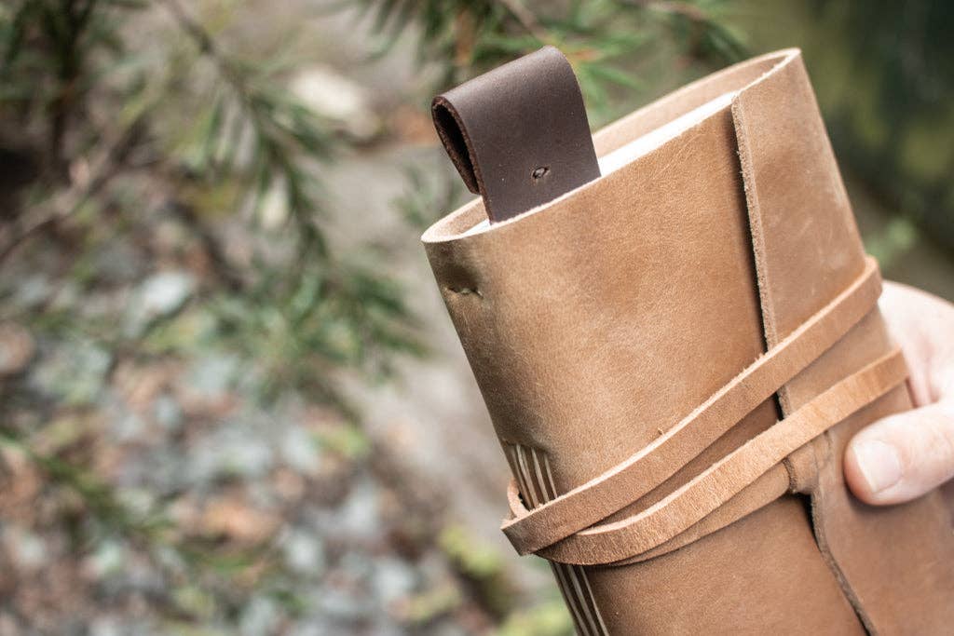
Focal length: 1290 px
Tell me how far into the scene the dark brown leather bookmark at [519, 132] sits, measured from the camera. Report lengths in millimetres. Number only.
330
